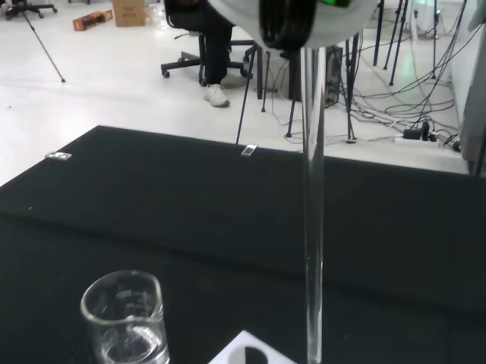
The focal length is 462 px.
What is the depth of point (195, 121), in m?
2.933
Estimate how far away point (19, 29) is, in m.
5.155
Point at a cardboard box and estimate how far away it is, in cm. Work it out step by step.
Location: (129, 12)
Endpoints: (114, 13), (146, 13)
Size in the image = 146 - 114 = 32 px
Real size ≈ 33.4 cm
Distance = focal length · real size / size in the image = 462 · 33.4 / 32 = 482.2 cm
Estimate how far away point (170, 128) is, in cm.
283.7
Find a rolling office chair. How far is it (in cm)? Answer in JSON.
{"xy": [190, 64], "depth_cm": 374.2}
